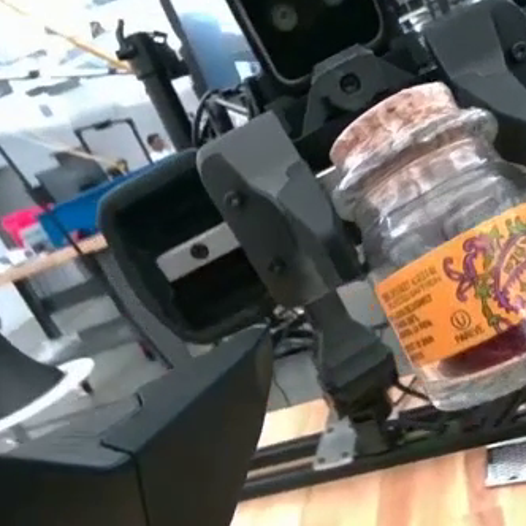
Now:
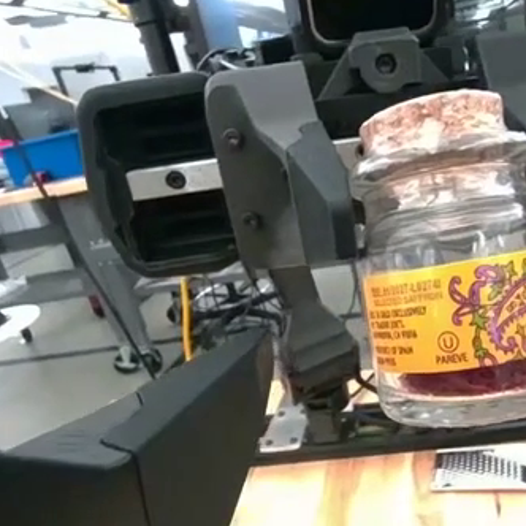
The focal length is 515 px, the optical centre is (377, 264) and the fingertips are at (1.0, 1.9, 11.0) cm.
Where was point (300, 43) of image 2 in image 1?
[269, 91]
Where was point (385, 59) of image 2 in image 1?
[348, 79]
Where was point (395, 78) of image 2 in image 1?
[362, 93]
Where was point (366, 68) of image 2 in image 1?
[334, 94]
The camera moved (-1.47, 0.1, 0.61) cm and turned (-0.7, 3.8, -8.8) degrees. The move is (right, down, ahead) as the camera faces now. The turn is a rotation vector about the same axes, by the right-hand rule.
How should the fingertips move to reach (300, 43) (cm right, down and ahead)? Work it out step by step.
Match in image 1: (269, 91)
Lens distortion: small
With the camera's turn undone = (269, 91) rotated by (0.7, -3.8, 8.8) degrees = (261, 64)
Disparity in x = 261 - 300 = -39 px
Pixels from centre = 261 - 377 = -116 px
Depth = (focal length * move right - pixels from centre * move ahead) / disparity = (515 * (-1.47) - (-116) * 0.61) / (-39) = (-757.05 - (-70.76)) / (-39) = -686.29 / (-39) = 17.6 cm
Right of the camera = (x - centre x) * depth / focal length = (300 - 377) * 17.6 / 515 = -2.6 cm
Down from the camera = (y - centre y) * depth / focal length = (43 - 264) * 17.6 / 515 = -7.6 cm
Offset = (right, down, depth) - fingertips = (-2.6, -7.6, 17.6) - (1.0, 1.9, 11.0) = (-3.6, -9.5, 6.6) cm
Is that point where the fingertips would close? no
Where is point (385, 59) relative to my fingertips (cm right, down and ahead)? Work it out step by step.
Match in image 1: (348, 79)
Lens distortion: small
With the camera's turn undone = (348, 79) rotated by (0.7, -3.8, 8.8) degrees = (343, 66)
Disparity in x = 343 - 385 = -42 px
Pixels from centre = 343 - 377 = -34 px
Depth = (focal length * move right - pixels from centre * move ahead) / disparity = (515 * (-1.47) - (-34) * 0.61) / (-42) = (-757.05 - (-20.74)) / (-42) = -736.31 / (-42) = 17.5 cm
Right of the camera = (x - centre x) * depth / focal length = (385 - 377) * 17.5 / 515 = 0.3 cm
Down from the camera = (y - centre y) * depth / focal length = (59 - 264) * 17.5 / 515 = -7.0 cm
Offset = (right, down, depth) - fingertips = (0.3, -7.0, 17.5) - (1.0, 1.9, 11.0) = (-0.7, -8.9, 6.5) cm
Is that point where the fingertips would close? no
